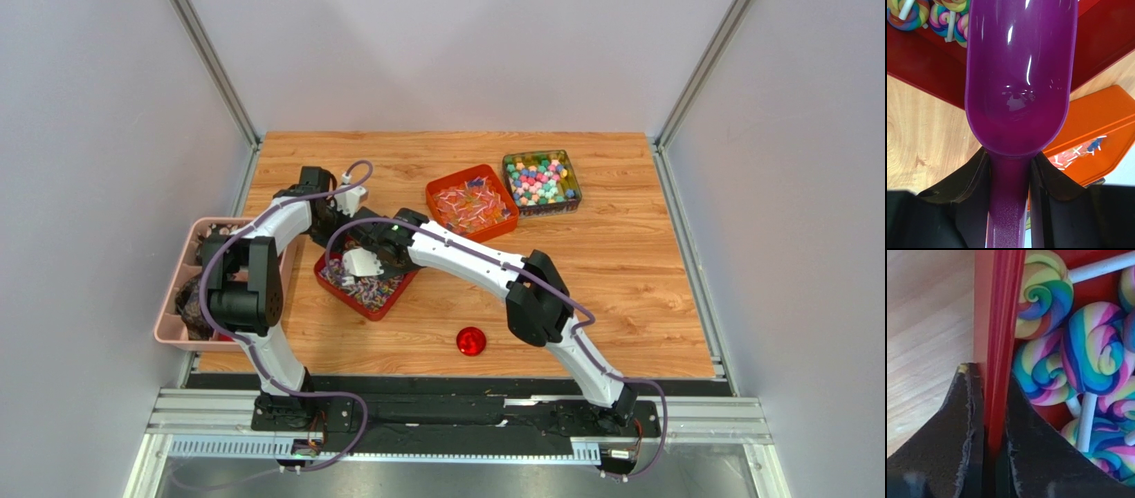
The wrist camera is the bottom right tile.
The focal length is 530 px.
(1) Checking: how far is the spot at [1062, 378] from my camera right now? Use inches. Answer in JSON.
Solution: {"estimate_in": 6.3}
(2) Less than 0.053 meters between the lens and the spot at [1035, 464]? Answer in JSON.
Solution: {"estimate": false}
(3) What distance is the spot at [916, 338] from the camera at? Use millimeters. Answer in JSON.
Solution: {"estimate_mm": 176}
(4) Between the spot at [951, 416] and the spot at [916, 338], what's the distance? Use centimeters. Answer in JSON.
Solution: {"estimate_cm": 7.7}
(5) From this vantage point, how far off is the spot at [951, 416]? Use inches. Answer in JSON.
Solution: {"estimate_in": 4.1}
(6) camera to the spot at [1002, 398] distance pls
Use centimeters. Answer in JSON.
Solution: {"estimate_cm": 10.3}
